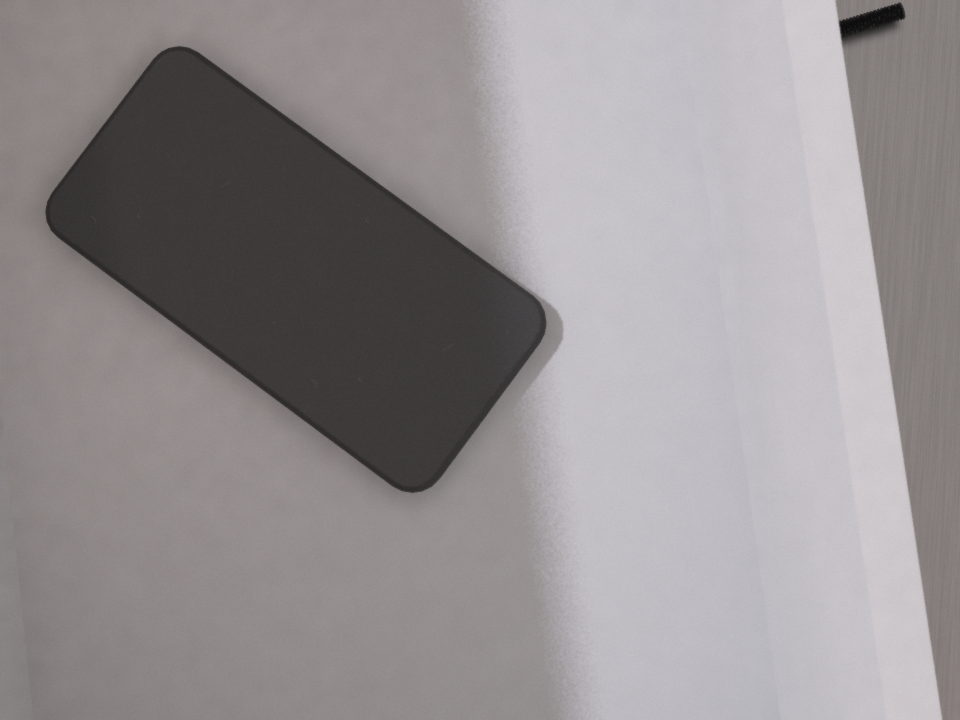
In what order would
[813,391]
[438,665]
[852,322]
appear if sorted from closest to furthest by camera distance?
1. [852,322]
2. [813,391]
3. [438,665]

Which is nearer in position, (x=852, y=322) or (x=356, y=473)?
(x=852, y=322)

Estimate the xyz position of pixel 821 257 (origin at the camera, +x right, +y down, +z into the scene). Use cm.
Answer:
(7.2, -2.2, 41.2)

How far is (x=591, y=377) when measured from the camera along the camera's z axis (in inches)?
24.77

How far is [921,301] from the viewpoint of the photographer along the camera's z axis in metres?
0.630

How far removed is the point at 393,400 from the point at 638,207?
4.00 inches

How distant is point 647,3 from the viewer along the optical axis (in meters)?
0.640

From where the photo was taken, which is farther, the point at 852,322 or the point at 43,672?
the point at 43,672

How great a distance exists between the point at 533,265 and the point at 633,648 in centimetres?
12.7

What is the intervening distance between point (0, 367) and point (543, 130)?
0.194 meters

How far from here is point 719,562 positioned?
62.2 centimetres

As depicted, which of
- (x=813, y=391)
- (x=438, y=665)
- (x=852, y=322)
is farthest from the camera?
(x=438, y=665)

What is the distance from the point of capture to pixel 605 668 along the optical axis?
2.035 ft

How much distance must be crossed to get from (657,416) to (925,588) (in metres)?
0.101

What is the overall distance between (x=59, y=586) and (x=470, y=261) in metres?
0.170

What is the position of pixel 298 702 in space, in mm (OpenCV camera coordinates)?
(-58, 110, 623)

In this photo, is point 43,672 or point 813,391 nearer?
point 813,391

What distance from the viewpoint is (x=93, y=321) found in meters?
0.638

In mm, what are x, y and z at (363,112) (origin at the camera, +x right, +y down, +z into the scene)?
(-38, -81, 641)

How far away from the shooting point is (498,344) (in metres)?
0.623

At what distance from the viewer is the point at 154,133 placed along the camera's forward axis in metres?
0.634

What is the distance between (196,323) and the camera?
24.72 inches

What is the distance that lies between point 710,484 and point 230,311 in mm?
164
